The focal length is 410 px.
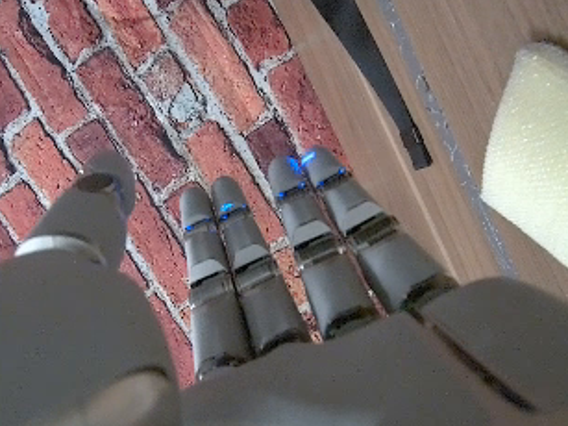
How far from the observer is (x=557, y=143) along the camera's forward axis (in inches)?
8.13

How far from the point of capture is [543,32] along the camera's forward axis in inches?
8.38

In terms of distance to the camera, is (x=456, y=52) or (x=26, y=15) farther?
(x=26, y=15)

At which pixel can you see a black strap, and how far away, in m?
[359, 28], 0.366 m

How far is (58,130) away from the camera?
551 millimetres

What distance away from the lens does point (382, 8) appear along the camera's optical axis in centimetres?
33.1

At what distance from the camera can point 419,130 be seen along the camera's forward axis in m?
0.369

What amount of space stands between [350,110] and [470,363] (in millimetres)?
450

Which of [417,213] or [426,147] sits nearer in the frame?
[426,147]

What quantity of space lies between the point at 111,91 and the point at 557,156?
0.521 meters

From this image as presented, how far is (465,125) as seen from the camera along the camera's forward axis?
303 millimetres

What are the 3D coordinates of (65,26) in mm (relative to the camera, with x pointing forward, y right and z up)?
(545, -302, 234)

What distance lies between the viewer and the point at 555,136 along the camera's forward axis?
206 mm

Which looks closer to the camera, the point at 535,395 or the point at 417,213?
the point at 535,395

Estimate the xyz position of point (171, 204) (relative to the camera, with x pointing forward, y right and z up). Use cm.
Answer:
(58.0, -16.7, 1.0)

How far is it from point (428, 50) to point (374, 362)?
276mm

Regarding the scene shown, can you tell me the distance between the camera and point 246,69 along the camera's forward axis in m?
0.579

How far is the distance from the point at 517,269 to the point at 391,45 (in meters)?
0.182
